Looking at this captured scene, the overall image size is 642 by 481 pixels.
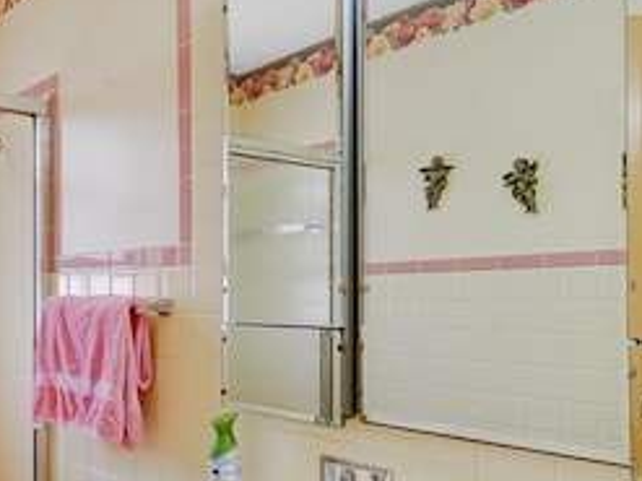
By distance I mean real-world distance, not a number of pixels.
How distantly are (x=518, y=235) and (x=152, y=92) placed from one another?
3.27ft

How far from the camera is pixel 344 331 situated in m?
1.20

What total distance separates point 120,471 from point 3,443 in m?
0.73

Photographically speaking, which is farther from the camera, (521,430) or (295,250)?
(295,250)

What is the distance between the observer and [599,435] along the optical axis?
3.09ft

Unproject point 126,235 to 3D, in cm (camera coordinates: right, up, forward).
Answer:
(-53, 1, 170)

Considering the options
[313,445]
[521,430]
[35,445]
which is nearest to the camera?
[521,430]

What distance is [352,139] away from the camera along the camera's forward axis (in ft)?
4.08

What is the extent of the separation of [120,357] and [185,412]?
21 centimetres

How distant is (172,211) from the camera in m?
1.57

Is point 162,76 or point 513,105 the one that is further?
point 162,76

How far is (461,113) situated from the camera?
3.75 feet

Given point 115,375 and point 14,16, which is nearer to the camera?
point 115,375

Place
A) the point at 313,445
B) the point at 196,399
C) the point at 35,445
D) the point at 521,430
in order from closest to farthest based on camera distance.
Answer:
the point at 521,430
the point at 313,445
the point at 196,399
the point at 35,445

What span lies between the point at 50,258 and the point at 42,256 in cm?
4

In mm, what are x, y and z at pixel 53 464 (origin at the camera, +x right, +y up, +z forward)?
(-850, -710, 1875)

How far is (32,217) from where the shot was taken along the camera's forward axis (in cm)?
202

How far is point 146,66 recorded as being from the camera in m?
1.68

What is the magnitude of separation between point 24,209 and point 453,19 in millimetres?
1496

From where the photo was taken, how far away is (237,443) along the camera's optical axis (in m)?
1.32

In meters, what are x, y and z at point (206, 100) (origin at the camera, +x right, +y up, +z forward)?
(-0.28, 0.31, 1.53)

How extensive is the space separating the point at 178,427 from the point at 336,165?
0.71m

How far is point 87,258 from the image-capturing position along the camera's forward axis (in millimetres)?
1824
